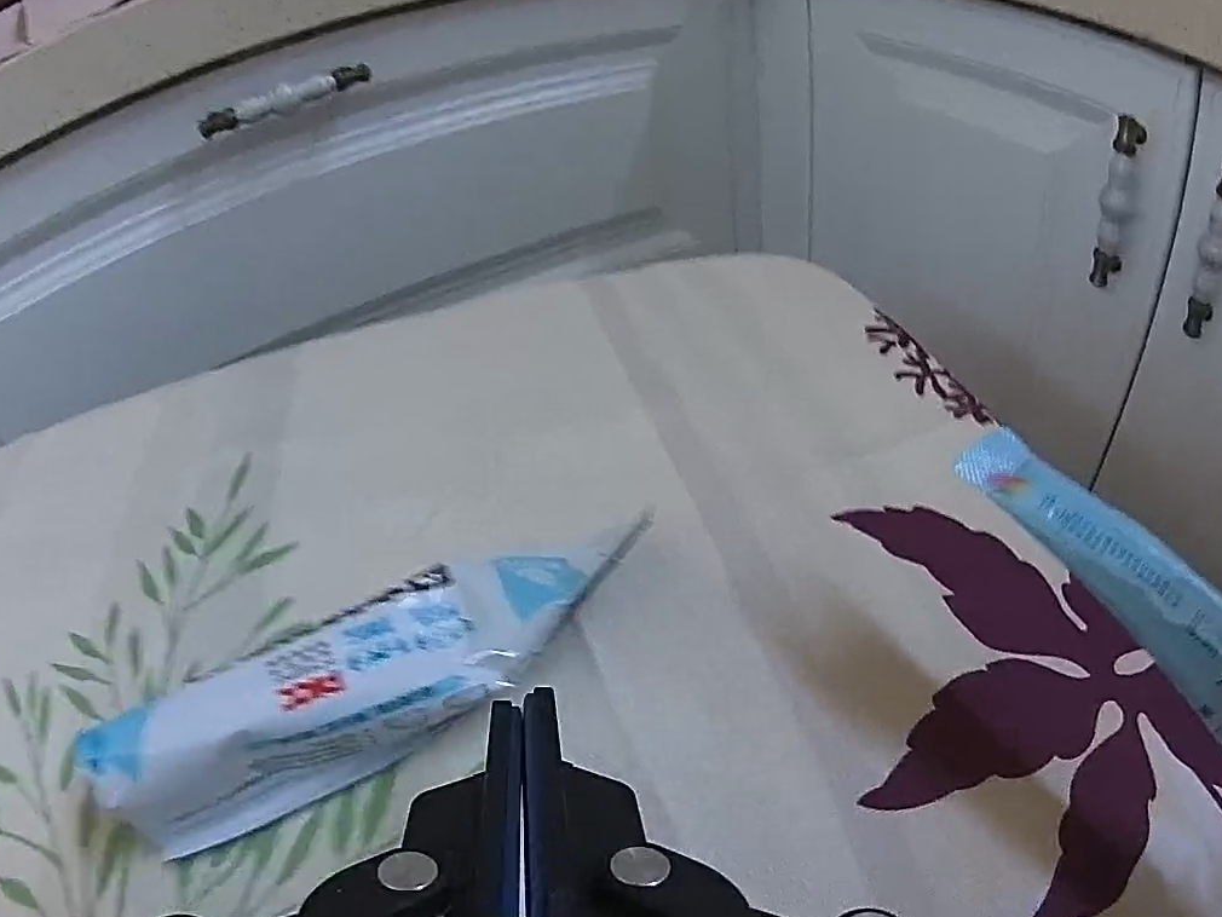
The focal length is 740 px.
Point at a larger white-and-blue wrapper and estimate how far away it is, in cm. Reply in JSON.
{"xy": [311, 716], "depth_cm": 13.7}
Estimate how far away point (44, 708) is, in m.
0.18
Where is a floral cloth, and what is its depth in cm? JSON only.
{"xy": [848, 688], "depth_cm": 14.8}
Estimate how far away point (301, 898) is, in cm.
13.4
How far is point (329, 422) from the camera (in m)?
0.25
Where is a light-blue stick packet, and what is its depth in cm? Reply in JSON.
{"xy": [1077, 525], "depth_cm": 10.7}
